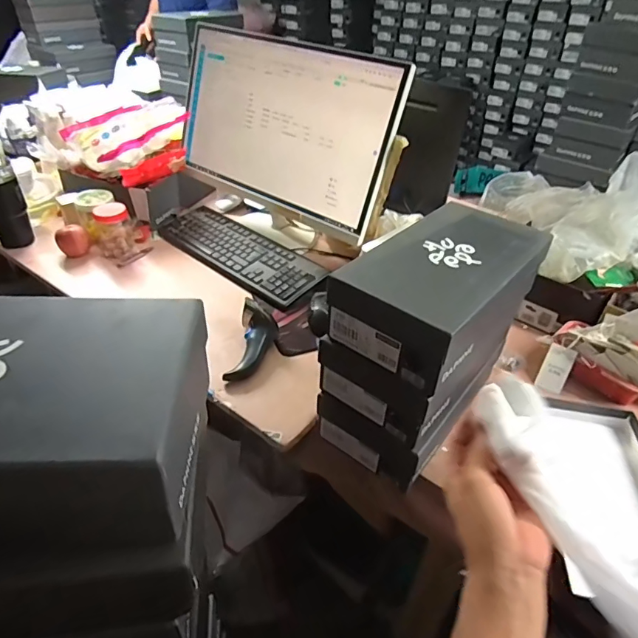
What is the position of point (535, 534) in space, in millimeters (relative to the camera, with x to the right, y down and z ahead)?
(163, 163, 345)

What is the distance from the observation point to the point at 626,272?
2.812ft

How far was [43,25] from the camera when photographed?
2.028 metres

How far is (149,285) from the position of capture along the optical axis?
3.206 ft

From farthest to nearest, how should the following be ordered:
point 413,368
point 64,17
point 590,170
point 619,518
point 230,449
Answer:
point 64,17 > point 590,170 > point 230,449 > point 619,518 > point 413,368

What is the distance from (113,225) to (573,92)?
1.121m

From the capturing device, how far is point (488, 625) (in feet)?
1.049

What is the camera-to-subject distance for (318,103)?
3.023 feet

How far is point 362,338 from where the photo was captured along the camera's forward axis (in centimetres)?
54.1

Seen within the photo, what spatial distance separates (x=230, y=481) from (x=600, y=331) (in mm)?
763

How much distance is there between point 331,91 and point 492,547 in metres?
0.835

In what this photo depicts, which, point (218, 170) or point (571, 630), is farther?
point (218, 170)

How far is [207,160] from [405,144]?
19.61 inches

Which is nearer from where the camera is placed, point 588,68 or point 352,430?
point 352,430

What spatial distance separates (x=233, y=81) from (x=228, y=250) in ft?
1.238

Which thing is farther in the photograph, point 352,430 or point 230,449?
point 230,449

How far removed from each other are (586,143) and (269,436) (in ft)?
3.336

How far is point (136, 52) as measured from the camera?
1955 mm

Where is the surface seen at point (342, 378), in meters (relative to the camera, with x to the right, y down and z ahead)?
(0.030, 0.078, 0.599)

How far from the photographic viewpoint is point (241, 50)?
1001 mm

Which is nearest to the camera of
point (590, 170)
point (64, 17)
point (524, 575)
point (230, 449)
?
point (524, 575)

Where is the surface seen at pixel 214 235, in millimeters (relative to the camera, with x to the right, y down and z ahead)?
(-249, -200, 1090)

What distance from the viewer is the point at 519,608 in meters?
0.322
